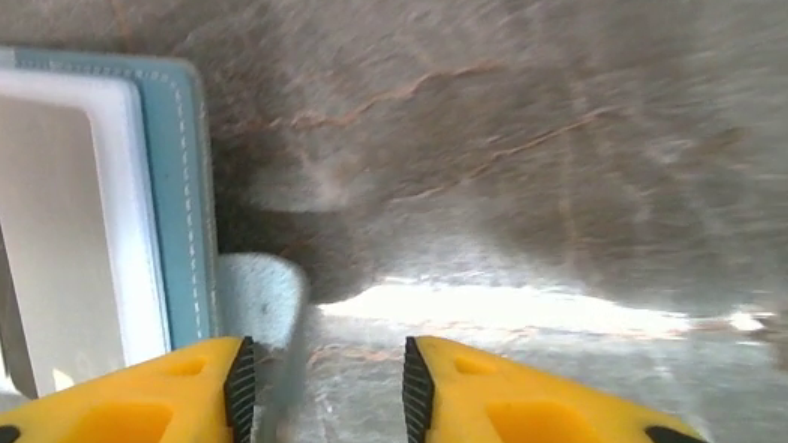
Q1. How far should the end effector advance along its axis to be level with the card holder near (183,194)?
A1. 1.0 in.

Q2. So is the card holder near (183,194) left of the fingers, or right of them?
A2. Left.

